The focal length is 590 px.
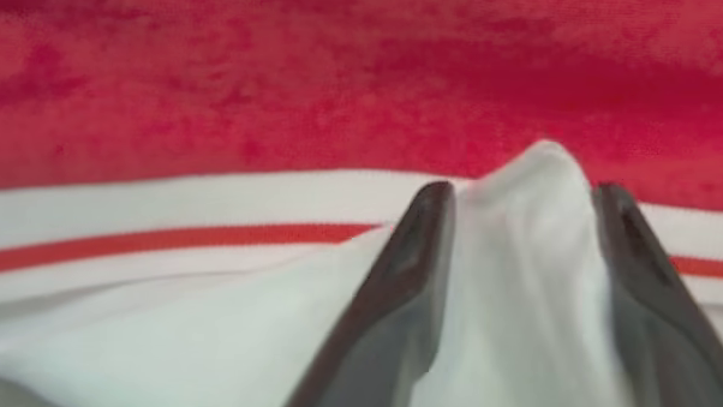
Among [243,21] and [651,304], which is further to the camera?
[243,21]

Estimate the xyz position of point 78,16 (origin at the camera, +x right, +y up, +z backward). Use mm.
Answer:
(-55, 37, -129)

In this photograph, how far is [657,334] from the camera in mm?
68

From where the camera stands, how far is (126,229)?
116 mm

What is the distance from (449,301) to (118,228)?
61 mm

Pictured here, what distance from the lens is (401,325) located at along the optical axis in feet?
0.258

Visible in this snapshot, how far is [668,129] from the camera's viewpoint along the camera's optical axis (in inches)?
4.21

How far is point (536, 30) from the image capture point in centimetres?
10.8

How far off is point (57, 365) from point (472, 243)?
0.070 m

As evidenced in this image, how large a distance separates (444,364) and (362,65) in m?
0.060

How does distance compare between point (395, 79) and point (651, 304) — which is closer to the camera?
point (651, 304)

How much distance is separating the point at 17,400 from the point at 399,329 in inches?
2.83

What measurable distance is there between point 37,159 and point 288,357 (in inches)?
2.43

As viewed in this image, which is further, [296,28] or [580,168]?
[296,28]

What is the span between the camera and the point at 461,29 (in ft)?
0.367

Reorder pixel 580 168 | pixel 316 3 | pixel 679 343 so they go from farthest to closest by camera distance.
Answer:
pixel 316 3
pixel 580 168
pixel 679 343

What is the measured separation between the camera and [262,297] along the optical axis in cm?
10.6

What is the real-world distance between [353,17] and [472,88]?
27 millimetres

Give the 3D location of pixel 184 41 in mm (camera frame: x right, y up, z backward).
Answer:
(-34, 33, -126)

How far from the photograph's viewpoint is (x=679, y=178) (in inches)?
4.06

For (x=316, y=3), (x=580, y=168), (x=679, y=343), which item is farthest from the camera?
(x=316, y=3)

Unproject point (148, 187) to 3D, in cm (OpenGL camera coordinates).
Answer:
(-3.8, 0.3, -11.9)

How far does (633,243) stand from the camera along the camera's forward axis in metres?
0.082
